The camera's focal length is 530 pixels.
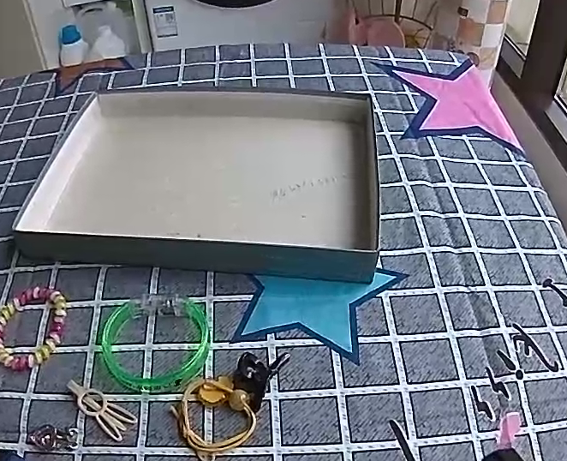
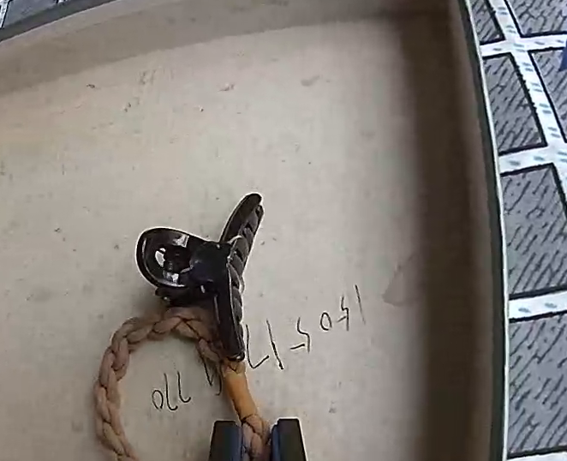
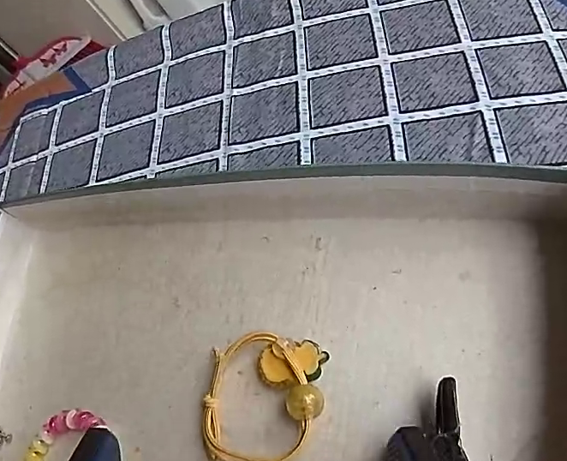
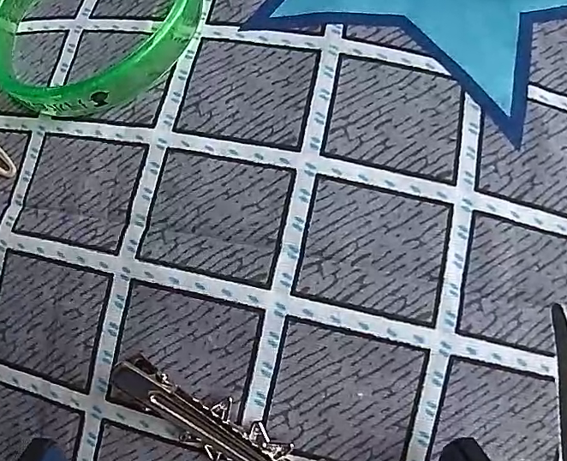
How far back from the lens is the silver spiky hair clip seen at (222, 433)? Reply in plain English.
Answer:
Close to 12.6 cm.
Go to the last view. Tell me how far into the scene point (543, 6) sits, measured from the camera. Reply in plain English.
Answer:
About 15.1 cm from the camera.
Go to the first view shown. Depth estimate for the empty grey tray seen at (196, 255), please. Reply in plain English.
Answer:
Roughly 38.8 cm.
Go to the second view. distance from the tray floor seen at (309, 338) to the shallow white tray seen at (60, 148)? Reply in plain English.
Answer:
It comes to 11.6 cm.
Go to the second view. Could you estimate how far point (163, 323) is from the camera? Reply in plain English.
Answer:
I'd say 14.1 cm.
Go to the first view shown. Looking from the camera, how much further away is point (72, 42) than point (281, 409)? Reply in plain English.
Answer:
Something like 111.7 cm.
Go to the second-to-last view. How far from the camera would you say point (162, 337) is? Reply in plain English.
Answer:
22.4 cm.
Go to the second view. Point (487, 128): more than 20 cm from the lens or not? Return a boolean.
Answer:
false
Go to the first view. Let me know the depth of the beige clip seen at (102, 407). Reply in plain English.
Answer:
About 31.7 cm.
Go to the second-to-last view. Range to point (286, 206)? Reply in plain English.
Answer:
21.9 cm or so.
